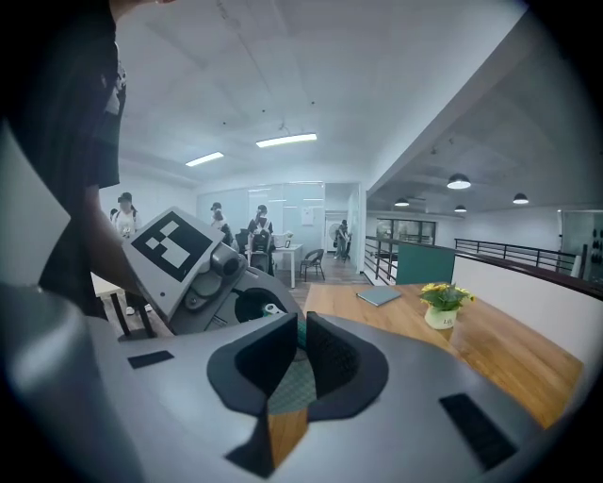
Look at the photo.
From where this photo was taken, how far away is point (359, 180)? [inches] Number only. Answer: 132.6
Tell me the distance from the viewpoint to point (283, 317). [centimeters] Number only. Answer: 9.6
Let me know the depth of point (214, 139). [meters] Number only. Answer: 2.525
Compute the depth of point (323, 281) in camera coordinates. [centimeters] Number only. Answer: 311.5
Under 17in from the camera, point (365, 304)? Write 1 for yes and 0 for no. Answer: 0
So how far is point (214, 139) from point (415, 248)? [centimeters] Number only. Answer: 409.9
